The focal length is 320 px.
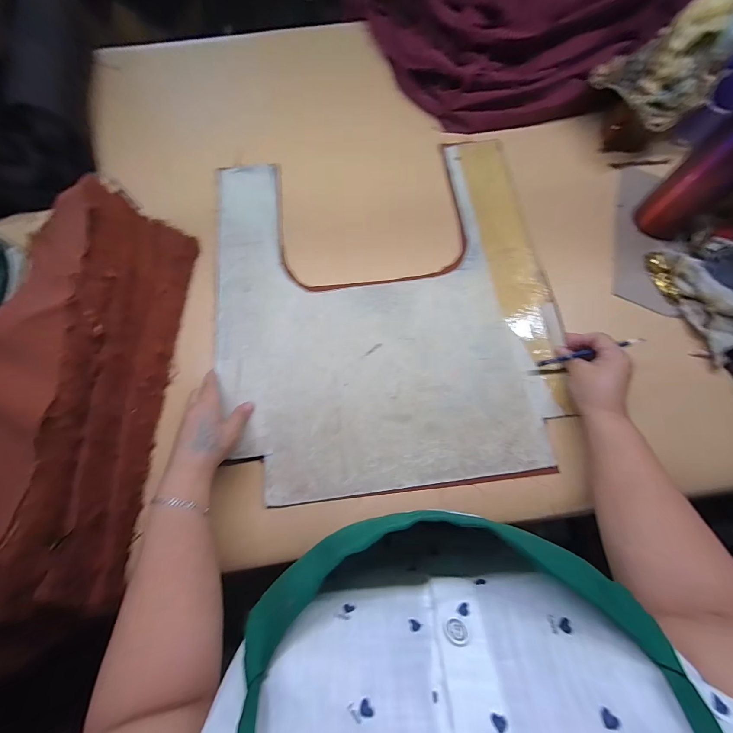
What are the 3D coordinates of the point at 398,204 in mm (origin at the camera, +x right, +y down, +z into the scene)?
(53, -264, 521)

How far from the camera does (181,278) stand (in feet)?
1.495

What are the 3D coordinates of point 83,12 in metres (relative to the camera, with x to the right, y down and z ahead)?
(-1.255, -1.570, 1.420)

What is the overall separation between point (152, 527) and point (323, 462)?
17.4 cm

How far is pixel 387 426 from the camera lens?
39.8 centimetres

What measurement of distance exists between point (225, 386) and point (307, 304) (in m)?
0.153

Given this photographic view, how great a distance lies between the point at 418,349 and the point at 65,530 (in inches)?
16.57

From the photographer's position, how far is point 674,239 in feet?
1.597

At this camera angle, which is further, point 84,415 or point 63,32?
point 63,32

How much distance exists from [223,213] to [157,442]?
34.2 centimetres

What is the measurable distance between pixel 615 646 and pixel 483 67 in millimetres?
697

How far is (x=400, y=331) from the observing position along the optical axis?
435 millimetres

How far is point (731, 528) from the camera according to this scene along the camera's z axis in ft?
1.466

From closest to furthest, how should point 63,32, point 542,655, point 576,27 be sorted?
1. point 542,655
2. point 576,27
3. point 63,32

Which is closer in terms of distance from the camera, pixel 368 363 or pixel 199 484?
pixel 199 484

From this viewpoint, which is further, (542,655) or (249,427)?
(249,427)

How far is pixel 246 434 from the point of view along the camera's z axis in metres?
0.392

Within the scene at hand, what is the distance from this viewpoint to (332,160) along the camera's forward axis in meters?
0.538

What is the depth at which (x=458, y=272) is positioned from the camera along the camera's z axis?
1.500 ft

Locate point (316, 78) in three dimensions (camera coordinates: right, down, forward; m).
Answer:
(-0.083, -0.484, 0.538)

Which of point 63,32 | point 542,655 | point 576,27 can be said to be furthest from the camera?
point 63,32

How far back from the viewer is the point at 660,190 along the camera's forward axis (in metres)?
0.448

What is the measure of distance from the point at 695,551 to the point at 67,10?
120.2 centimetres
